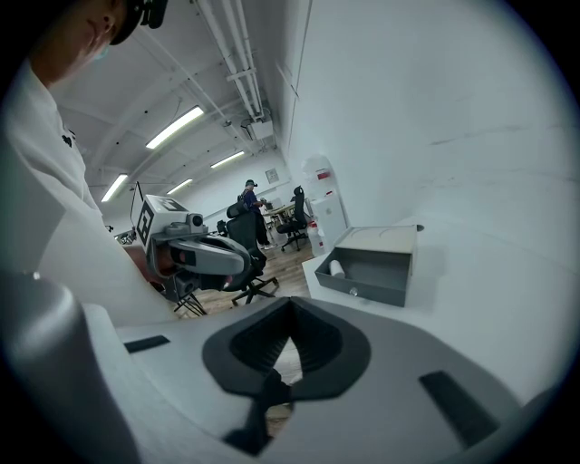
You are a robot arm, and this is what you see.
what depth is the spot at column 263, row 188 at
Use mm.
4659 millimeters.

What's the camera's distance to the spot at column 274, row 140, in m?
4.000 meters.

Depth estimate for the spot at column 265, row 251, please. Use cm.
296.9 centimeters.

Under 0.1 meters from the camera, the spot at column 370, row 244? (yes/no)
No.

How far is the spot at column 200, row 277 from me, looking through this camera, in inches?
6.0 inches.

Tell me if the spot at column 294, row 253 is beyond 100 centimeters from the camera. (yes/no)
Yes.

